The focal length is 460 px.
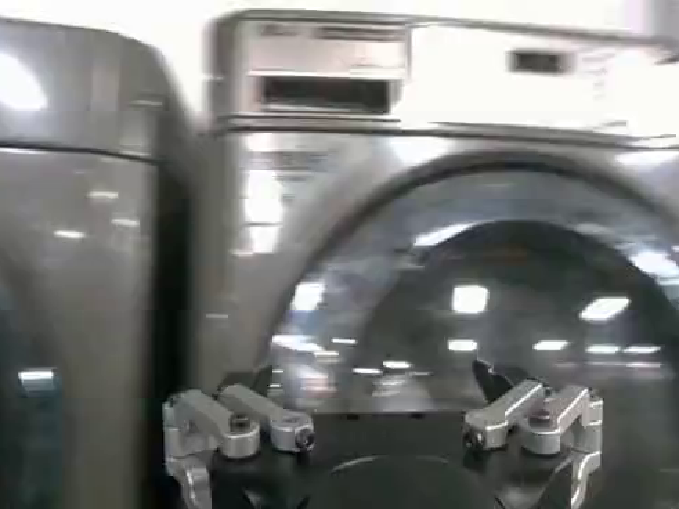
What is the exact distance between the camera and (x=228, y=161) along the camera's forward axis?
1.587 ft

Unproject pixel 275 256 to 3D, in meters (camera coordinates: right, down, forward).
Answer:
(-0.066, 0.002, 0.481)

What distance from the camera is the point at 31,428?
0.46 m

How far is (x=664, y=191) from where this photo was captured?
1.629 ft

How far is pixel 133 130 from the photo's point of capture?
507mm

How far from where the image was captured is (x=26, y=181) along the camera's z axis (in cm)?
47.3

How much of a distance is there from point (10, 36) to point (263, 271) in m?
0.36

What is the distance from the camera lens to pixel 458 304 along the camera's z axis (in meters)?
0.54

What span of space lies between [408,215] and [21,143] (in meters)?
0.41

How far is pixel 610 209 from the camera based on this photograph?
499mm

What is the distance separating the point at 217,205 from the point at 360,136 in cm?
16.6

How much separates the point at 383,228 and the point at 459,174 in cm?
10.0

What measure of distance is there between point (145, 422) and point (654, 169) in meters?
0.62

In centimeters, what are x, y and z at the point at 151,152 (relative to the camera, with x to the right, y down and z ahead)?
(-20.8, -11.2, 51.4)

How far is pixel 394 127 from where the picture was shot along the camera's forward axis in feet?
1.57

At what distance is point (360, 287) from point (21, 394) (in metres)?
0.36

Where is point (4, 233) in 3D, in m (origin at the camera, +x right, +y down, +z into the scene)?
(-0.333, -0.021, 0.464)

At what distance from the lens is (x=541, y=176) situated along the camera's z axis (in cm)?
49.5
